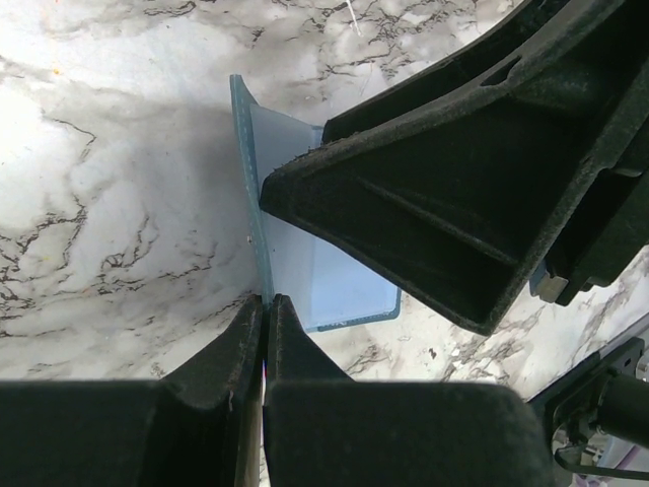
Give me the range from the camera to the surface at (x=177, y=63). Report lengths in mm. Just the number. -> 170
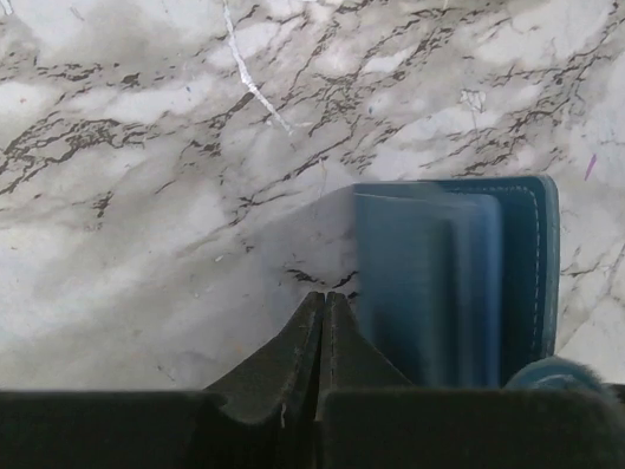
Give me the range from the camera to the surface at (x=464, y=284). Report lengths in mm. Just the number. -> 131
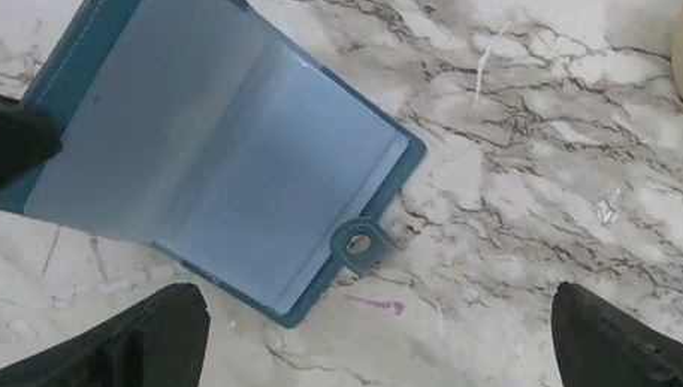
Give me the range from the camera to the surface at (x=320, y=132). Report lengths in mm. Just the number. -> 273
